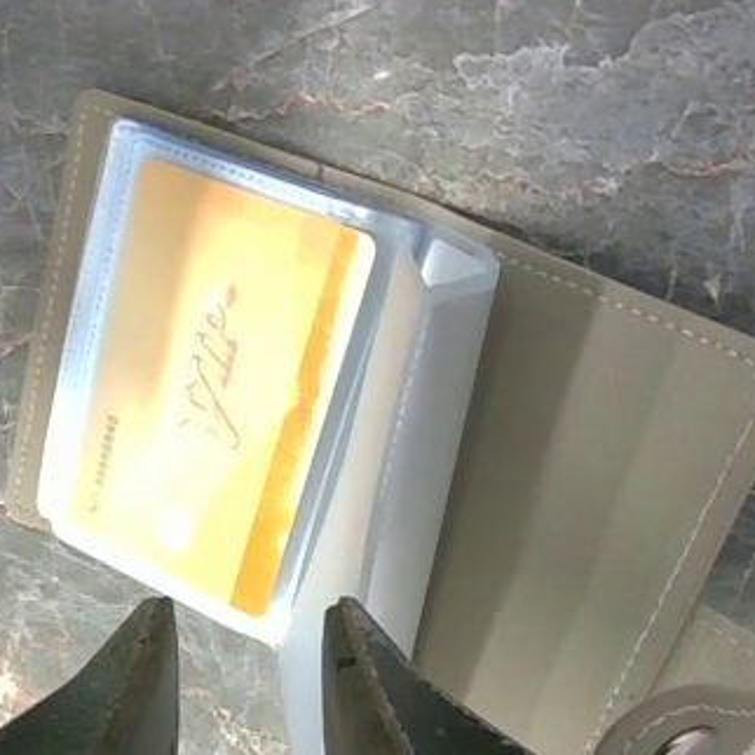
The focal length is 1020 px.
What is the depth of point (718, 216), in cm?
17.1
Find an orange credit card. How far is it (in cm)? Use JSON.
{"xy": [240, 282], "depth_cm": 20.2}
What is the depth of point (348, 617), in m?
0.134
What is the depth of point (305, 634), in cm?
21.8
